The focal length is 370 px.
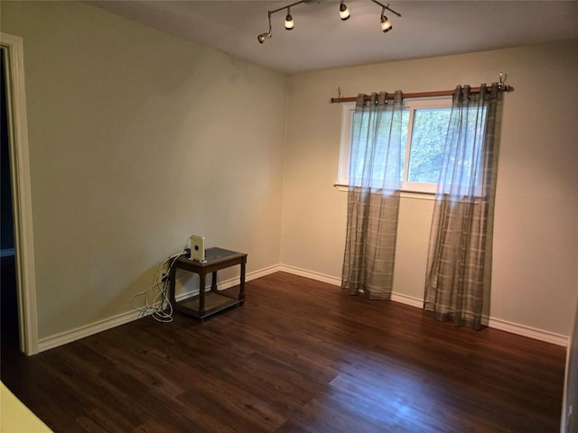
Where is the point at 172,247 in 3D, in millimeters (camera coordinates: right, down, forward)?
(-1045, 278, 3340)

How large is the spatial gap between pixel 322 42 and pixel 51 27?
1955 mm

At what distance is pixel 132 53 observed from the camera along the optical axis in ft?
9.29

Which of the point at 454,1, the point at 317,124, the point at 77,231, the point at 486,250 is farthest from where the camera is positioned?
the point at 317,124

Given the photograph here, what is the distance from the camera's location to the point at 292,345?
280cm

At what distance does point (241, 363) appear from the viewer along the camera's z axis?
99.4 inches

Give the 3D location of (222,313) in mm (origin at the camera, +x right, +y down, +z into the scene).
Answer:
(-588, 860, 3311)

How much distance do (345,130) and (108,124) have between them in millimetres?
2358

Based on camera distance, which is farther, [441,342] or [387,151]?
[387,151]

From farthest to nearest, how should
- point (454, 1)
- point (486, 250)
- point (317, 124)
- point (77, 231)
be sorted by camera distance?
point (317, 124) > point (486, 250) > point (77, 231) > point (454, 1)

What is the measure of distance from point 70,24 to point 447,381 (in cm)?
340

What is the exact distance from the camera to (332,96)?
4.05m

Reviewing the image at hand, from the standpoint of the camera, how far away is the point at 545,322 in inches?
121

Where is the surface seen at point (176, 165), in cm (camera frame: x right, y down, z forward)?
(-99, -45, 328)

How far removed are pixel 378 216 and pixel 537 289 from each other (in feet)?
4.79

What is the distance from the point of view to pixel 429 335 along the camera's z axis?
3088 millimetres

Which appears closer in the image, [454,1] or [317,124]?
[454,1]

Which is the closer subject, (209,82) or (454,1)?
(454,1)

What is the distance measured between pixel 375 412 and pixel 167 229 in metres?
2.19

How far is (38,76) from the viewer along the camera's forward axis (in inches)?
92.4

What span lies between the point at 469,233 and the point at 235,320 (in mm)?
2155

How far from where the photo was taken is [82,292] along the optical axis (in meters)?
2.74

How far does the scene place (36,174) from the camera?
7.87 feet
